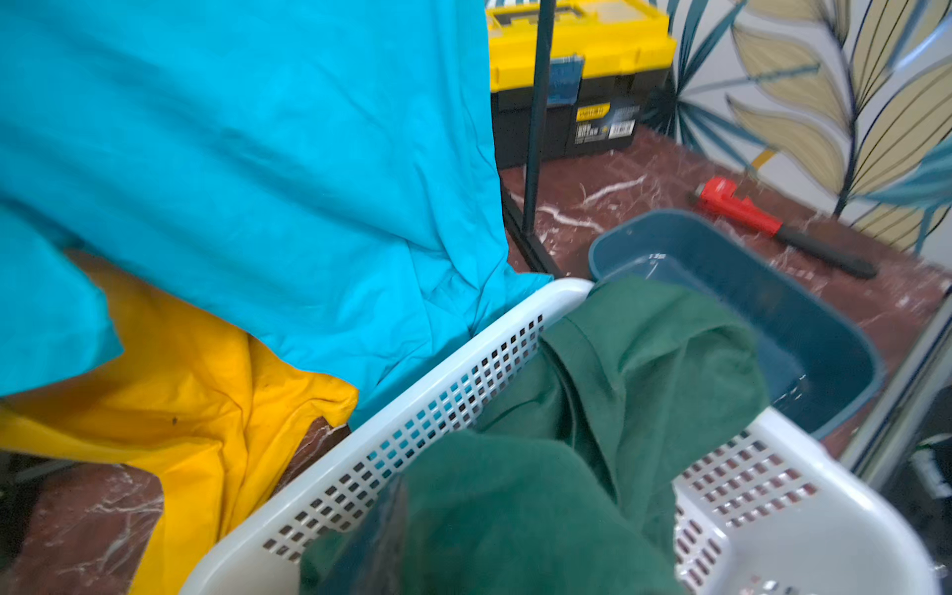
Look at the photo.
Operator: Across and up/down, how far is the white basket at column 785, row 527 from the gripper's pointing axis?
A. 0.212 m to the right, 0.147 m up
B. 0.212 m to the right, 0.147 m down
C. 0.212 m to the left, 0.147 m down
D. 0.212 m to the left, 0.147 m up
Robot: B. 0.212 m to the right, 0.147 m down
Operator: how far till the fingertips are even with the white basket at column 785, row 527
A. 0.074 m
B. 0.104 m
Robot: A. 0.074 m
